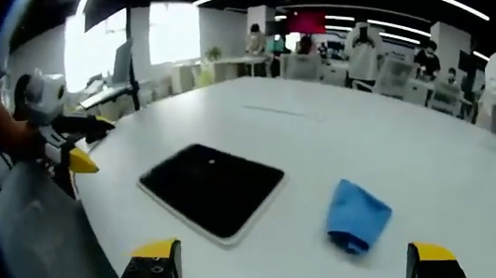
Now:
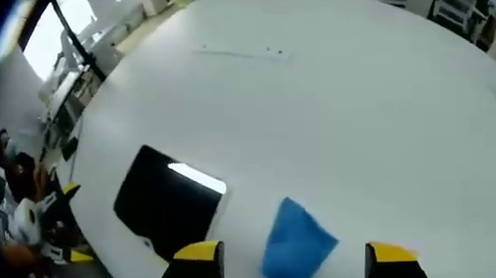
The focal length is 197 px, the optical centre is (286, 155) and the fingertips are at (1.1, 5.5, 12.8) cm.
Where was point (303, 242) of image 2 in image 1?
[362, 207]
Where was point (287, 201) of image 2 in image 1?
[343, 181]
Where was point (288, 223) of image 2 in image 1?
[347, 194]
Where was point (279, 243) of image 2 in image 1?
[342, 205]
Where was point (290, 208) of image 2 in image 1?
[346, 185]
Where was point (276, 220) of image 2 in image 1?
[336, 191]
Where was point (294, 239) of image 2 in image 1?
[355, 204]
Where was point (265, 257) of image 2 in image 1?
[328, 217]
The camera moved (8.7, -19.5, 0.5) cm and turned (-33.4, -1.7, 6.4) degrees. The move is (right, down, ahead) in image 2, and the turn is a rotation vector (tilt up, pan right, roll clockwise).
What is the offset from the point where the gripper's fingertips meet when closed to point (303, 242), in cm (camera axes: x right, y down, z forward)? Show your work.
Match in image 1: (362, 207)
Lens distortion: small
Corrected for the turn = (362, 207) rotated by (33.4, 1.7, -6.4) degrees = (370, 79)
Disparity in y = 79 - 242 = -163 px
Pixels from centre = 79 - 155 = -76 px
Depth = (focal length * move down - pixels from centre * move ahead) / disparity = (197 * (-19.5) - (-76) * 0.5) / (-163) = (-3841.5 - (-38)) / (-163) = -3803.5 / (-163) = 23.3 cm
Right of the camera: about 2.1 cm
Down from the camera: about 11.0 cm
Offset = (right, down, depth) - fingertips = (2.1, 11.0, 23.3) - (1.1, 5.5, 12.8) = (1.0, 5.5, 10.5) cm
Between the fingers? no
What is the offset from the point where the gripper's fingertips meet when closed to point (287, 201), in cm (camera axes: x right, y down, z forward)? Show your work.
Match in image 1: (343, 181)
Lens distortion: small
Corrected for the turn = (343, 181) rotated by (33.4, 1.7, -6.4) degrees = (352, 51)
Disparity in y = 51 - 201 = -150 px
Pixels from centre = 51 - 155 = -104 px
Depth = (focal length * move down - pixels from centre * move ahead) / disparity = (197 * (-19.5) - (-104) * 0.5) / (-150) = (-3841.5 - (-52)) / (-150) = -3789.5 / (-150) = 25.3 cm
Right of the camera = (x - centre x) * depth / focal length = (287 - 286) * 25.3 / 197 = 0.1 cm
Down from the camera = (y - centre y) * depth / focal length = (201 - 155) * 25.3 / 197 = 5.9 cm
Offset = (right, down, depth) - fingertips = (0.1, 5.9, 25.3) - (1.1, 5.5, 12.8) = (-1.0, 0.4, 12.5) cm
Between the fingers? no
